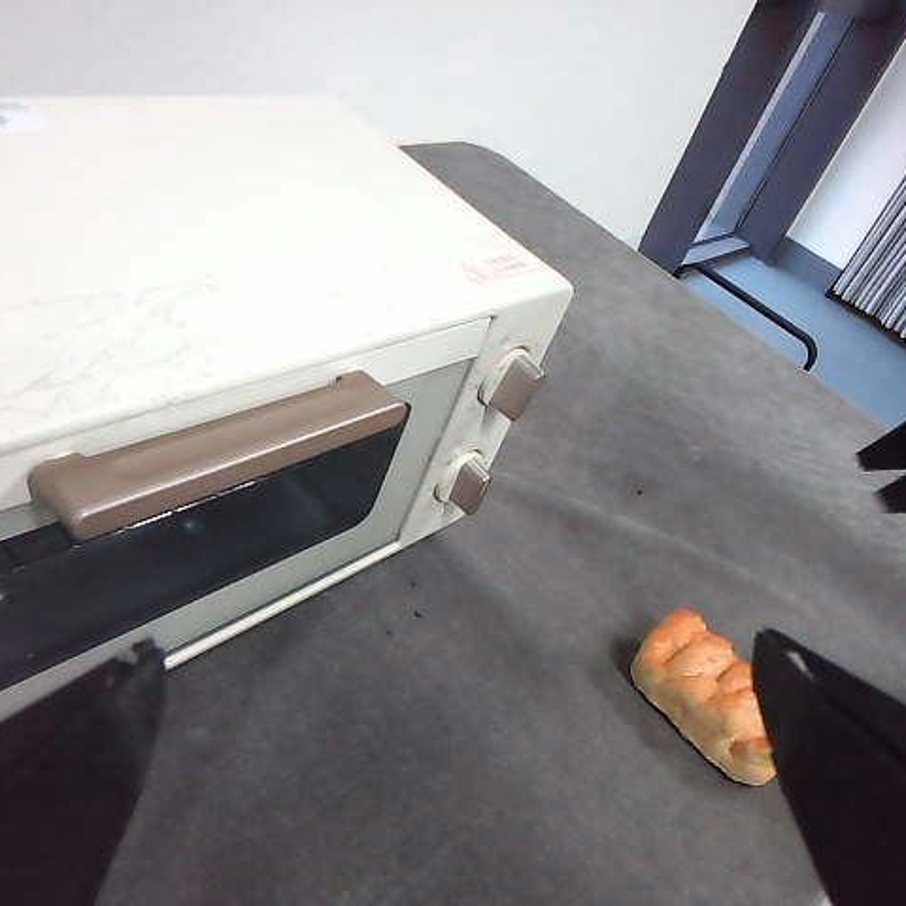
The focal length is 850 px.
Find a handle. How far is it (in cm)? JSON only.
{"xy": [104, 491], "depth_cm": 25.7}
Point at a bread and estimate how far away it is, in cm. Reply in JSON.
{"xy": [687, 671], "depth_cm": 50.4}
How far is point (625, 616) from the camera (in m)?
0.57
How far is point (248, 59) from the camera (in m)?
0.79
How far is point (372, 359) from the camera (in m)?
0.35
